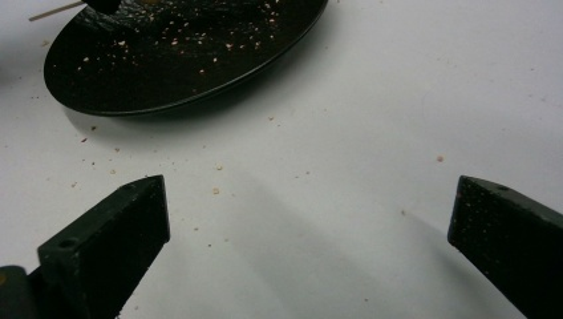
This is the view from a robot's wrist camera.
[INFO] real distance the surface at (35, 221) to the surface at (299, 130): 5.8 inches.
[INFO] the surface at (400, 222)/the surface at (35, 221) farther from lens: The surface at (35, 221).
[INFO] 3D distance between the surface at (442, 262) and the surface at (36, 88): 11.7 inches.
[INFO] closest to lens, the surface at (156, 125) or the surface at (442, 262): The surface at (442, 262).
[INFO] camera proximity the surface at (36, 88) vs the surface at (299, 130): The surface at (299, 130).
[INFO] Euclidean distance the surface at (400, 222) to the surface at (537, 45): 5.1 inches.
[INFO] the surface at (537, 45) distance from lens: 6.0 inches.
